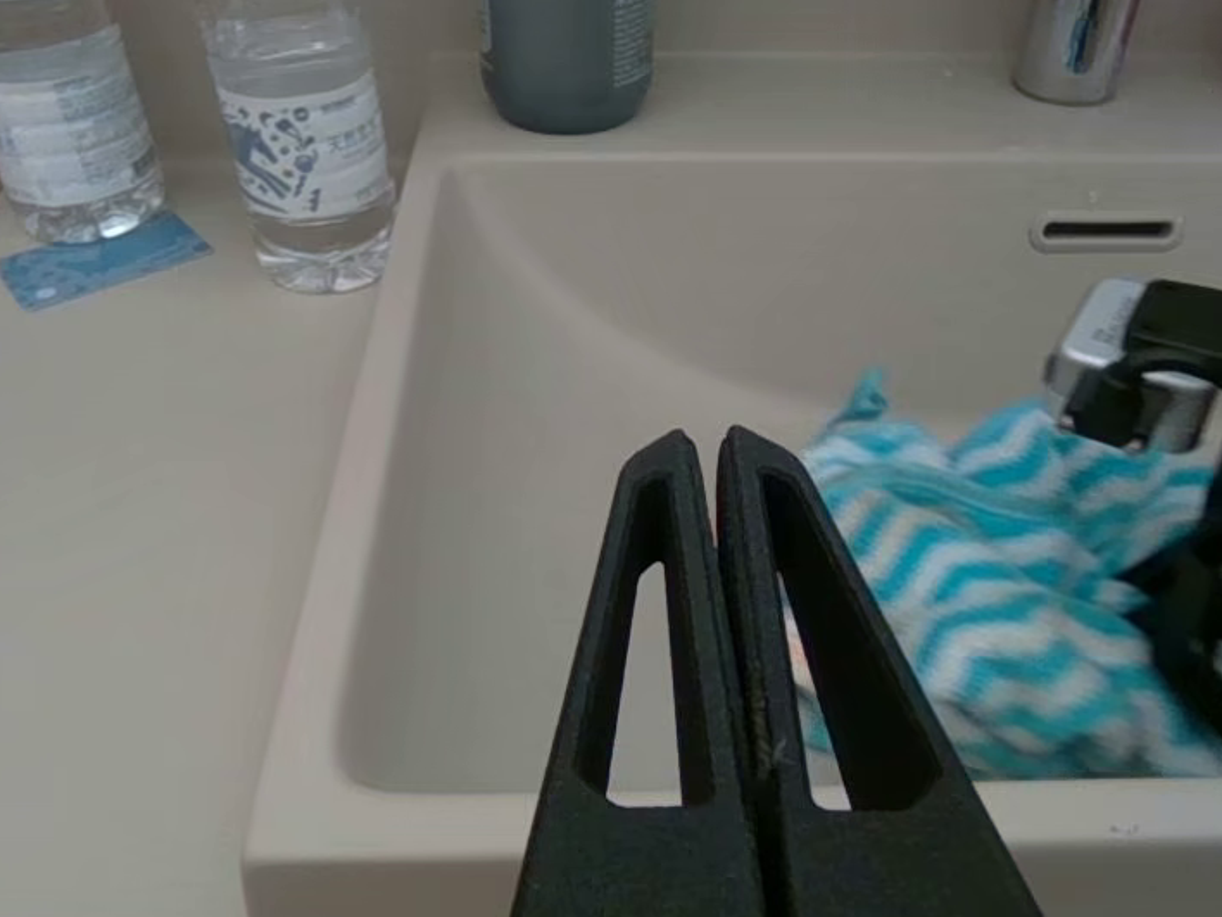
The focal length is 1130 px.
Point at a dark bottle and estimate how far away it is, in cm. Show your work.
Pixel: (563, 75)
Endpoints: (480, 8), (653, 8)
Apparent size = 653 - 480 = 173 px
Actual size: about 7.0 cm
Depth = focal length * actual size / apparent size = 1130 * 7.0 / 173 = 45.7 cm
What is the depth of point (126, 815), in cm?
29.2
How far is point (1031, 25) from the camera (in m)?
0.50
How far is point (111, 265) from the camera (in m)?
0.49
